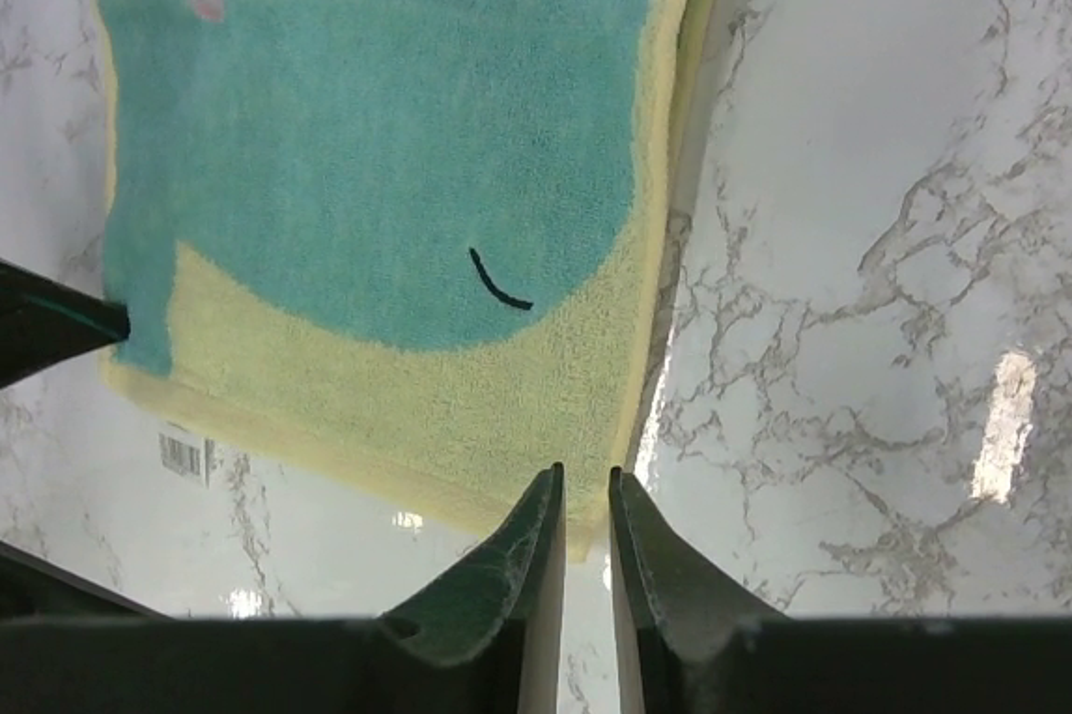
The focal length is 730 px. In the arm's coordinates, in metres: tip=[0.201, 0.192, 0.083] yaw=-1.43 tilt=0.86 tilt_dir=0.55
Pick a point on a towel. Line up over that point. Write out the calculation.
Towel: pixel (387, 150)
Where the gripper would land: (691, 435)
Gap right in the image: about -0.101 m
Gap up in the image: about 0.090 m
Image right, in the arm's axes = (cos(yaw), sin(yaw)) = (cos(-1.43), sin(-1.43)) = (0.140, -0.990)
Image up, in the arm's axes = (-sin(yaw), cos(yaw)) = (0.990, 0.140)
Move = gap right * image right + gap up * image up = -0.101 * (0.140, -0.990) + 0.090 * (0.990, 0.140) = (0.075, 0.113) m
Target = tip + move = (0.201, 0.192) + (0.075, 0.113) = (0.276, 0.305) m
Distance to move = sqrt(0.075^2 + 0.113^2) = 0.136 m
Lined up to begin with (within 0.02 m)? 0.136 >= 0.02, so no
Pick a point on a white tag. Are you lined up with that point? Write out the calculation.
White tag: pixel (183, 451)
Where the gripper would land: (691, 435)
Gap right in the image: about -0.223 m
Gap up in the image: about -0.020 m
Image right, in the arm's axes = (cos(yaw), sin(yaw)) = (cos(-1.43), sin(-1.43)) = (0.140, -0.990)
Image up, in the arm's axes = (-sin(yaw), cos(yaw)) = (0.990, 0.140)
Move = gap right * image right + gap up * image up = -0.223 * (0.140, -0.990) + (-0.020) * (0.990, 0.140) = (-0.051, 0.218) m
Target = tip + move = (0.201, 0.192) + (-0.051, 0.218) = (0.150, 0.410) m
Distance to move = sqrt((-0.051)^2 + 0.218^2) = 0.224 m
Lined up (within 0.02 m)? 0.224 >= 0.02, so no
